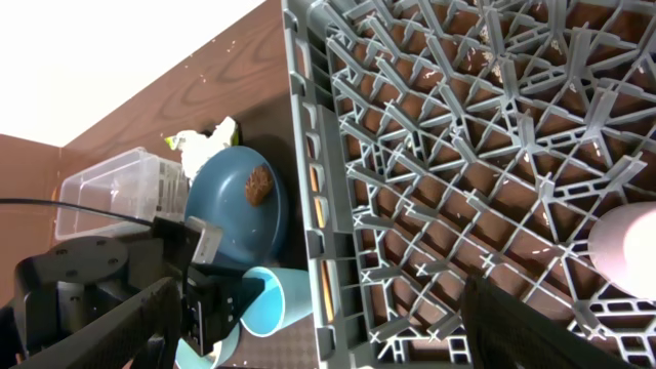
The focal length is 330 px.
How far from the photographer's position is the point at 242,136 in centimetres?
56.6

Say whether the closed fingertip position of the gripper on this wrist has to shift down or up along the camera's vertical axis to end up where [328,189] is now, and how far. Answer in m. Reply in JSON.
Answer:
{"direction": "up", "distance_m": 0.027}

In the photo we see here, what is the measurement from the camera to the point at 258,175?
0.492m

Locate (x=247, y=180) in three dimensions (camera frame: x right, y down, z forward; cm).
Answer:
(-11.8, -0.3, 50.8)

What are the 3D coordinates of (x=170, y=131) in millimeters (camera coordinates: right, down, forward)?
(-323, -107, 694)

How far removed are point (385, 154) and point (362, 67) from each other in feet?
0.408

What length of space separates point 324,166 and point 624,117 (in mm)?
283

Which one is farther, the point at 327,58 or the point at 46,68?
the point at 46,68

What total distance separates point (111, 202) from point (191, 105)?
32.3 centimetres

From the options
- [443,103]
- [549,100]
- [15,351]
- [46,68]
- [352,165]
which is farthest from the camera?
[46,68]

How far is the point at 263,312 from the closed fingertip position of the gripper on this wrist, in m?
0.328

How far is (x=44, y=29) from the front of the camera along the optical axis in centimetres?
60.0

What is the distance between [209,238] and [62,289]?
12.9cm

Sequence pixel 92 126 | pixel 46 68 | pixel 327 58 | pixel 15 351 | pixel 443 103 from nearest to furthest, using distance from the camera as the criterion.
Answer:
pixel 15 351, pixel 443 103, pixel 327 58, pixel 46 68, pixel 92 126

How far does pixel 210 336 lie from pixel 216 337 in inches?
0.39

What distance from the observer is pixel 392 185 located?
39.6cm

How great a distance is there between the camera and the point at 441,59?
0.347 meters

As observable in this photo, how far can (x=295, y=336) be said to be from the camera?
44.3cm

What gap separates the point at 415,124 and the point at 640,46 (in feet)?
0.658

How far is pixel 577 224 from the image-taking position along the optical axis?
0.961ft

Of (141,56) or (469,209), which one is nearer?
(469,209)

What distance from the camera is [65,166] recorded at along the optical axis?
96.8 centimetres

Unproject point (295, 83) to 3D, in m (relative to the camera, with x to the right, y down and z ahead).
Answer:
(-0.035, -0.118, 0.396)

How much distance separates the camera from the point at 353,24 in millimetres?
464

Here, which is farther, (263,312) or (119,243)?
(263,312)

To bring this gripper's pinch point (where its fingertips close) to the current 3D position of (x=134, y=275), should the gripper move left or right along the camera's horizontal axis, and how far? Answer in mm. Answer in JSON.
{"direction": "left", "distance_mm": 166}

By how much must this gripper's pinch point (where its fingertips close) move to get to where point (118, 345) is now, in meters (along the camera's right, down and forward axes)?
(-0.041, -0.002, -0.029)
